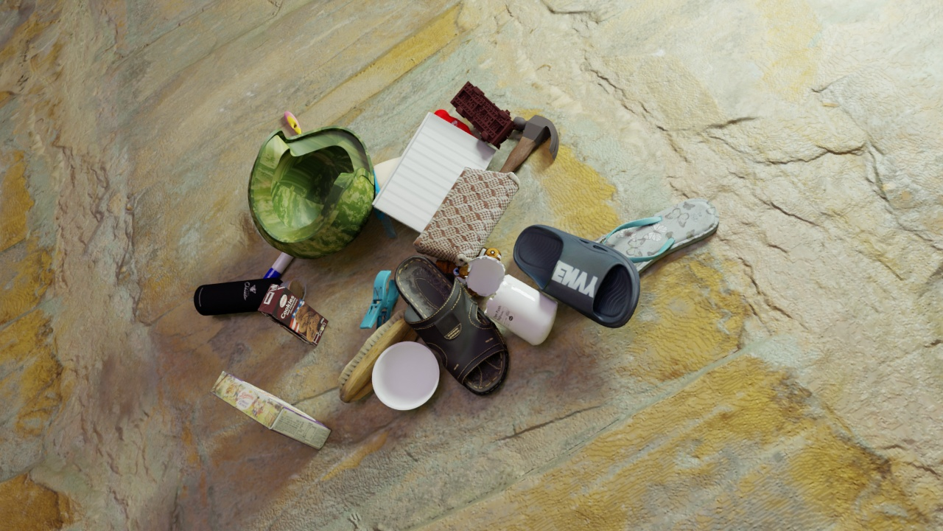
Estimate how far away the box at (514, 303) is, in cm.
105.6
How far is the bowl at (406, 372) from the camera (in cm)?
109.4
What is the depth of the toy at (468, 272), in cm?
114.3
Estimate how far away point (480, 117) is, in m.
1.248
